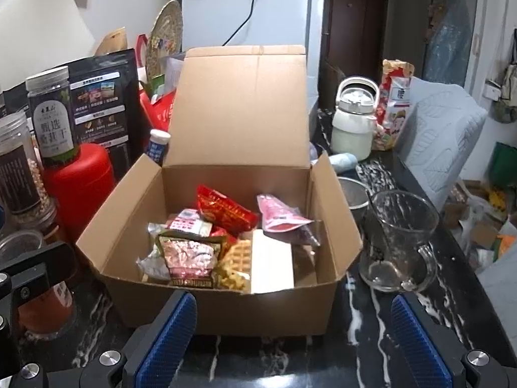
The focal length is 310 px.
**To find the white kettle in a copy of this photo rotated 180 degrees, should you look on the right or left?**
Left.

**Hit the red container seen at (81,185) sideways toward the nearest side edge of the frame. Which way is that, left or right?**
Left.

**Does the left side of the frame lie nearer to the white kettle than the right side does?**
No.

